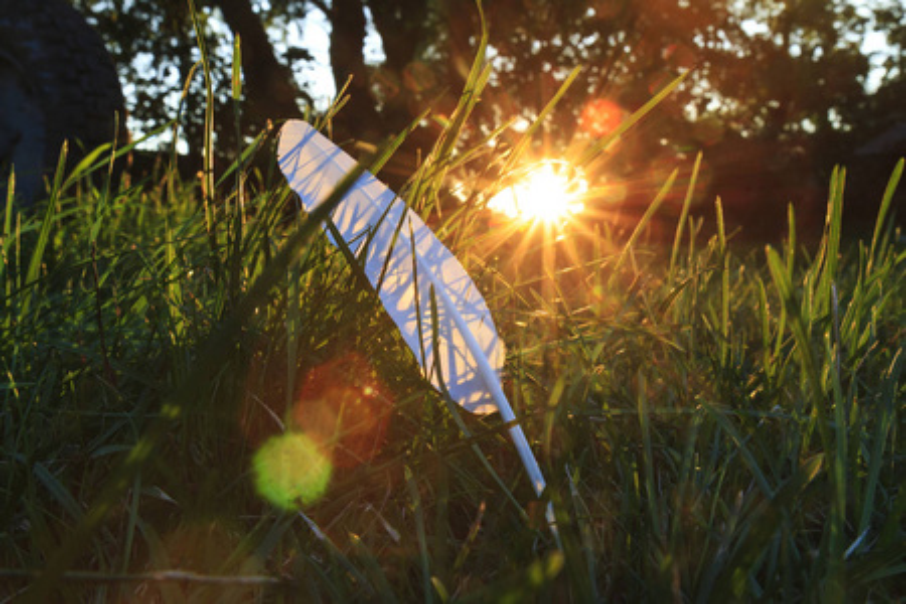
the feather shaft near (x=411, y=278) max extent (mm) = 145
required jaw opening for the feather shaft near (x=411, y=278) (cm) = 2.5
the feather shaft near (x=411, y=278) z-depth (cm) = 29.7
